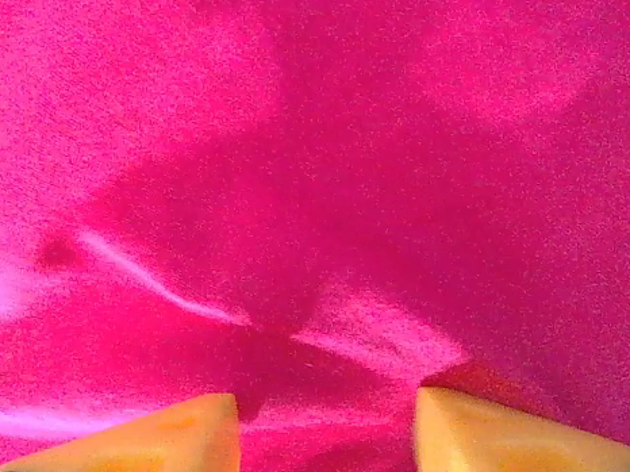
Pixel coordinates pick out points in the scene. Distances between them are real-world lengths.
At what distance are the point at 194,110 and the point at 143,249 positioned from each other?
0.077 ft

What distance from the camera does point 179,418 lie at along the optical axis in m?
0.081

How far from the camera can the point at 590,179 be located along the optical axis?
0.073 m

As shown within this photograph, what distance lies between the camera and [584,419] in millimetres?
85

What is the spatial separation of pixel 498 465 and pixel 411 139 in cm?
4.6

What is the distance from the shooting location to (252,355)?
0.091 meters

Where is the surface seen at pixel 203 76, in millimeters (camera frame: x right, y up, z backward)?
(-16, 23, -76)

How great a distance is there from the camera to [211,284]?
84 millimetres

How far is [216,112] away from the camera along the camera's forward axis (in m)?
0.077

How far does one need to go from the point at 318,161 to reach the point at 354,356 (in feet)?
0.106

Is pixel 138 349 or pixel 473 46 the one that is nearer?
pixel 473 46

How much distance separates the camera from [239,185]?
3.15 inches

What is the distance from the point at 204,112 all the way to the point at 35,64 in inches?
1.06

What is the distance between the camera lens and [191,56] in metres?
0.076

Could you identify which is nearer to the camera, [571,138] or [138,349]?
[571,138]

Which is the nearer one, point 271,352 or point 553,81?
point 553,81

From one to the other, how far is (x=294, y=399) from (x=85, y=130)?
5.5 cm

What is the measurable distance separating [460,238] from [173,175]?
0.045 m

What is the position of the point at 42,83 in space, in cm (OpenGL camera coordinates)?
(-4.1, 2.3, -7.8)

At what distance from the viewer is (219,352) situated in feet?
0.299

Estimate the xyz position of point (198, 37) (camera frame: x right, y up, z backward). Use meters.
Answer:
(-0.017, 0.029, -0.075)
